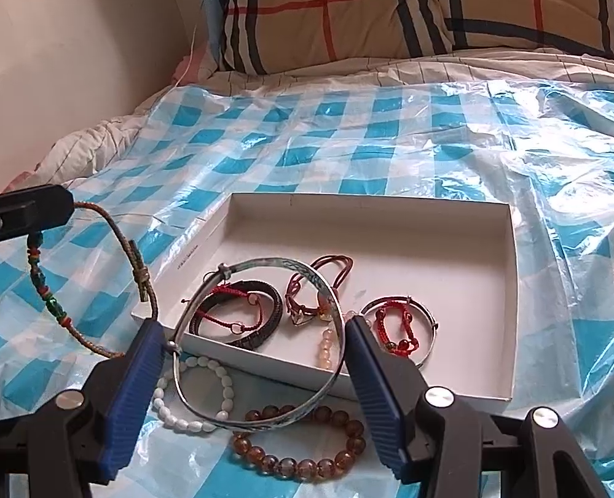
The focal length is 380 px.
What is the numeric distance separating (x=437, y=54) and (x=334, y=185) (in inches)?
24.13

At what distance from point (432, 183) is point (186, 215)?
12.08 inches

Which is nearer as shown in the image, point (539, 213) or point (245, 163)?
point (539, 213)

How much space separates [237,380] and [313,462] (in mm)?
89

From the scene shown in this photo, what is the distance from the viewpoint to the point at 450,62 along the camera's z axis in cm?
73.3

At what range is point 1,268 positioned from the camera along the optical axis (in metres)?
0.405

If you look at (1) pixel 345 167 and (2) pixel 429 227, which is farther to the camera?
(1) pixel 345 167

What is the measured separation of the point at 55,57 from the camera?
749 mm

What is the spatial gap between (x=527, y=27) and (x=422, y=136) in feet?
1.815

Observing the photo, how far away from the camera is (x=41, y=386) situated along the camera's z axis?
247 mm

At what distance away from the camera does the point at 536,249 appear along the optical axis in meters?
0.278

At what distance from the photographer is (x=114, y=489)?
0.165m

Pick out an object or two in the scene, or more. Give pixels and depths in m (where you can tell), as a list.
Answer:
- braided bracelet (105, 279)
- white box (507, 301): 0.256 m
- silver bangle (317, 276)

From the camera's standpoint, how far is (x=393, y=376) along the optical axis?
0.089 meters

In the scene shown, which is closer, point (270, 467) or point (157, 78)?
point (270, 467)

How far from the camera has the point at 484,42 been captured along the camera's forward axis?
0.764 meters

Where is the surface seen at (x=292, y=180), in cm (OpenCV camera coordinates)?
(-1.8, -8.9, 48.9)

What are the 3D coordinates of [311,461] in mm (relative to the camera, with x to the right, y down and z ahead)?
(7, 125, 198)
